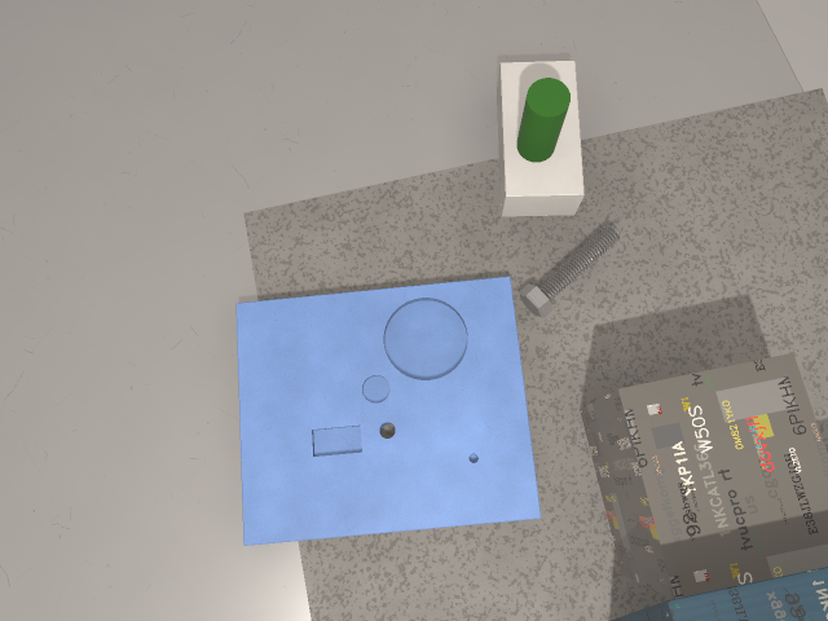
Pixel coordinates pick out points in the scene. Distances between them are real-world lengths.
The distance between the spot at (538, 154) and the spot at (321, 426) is 200 mm.
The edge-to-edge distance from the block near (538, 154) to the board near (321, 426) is 43 mm.
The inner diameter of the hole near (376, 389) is 16 mm.
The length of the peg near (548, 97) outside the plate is 53 mm.
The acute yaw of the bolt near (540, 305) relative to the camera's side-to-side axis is 41 degrees.
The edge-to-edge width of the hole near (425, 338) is 50 mm.
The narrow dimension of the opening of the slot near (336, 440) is 15 mm.
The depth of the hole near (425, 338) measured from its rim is 7 mm.
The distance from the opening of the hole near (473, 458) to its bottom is 7 mm.
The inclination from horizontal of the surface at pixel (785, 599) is 13 degrees.
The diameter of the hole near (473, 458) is 5 mm.
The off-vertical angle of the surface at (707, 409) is 90 degrees.
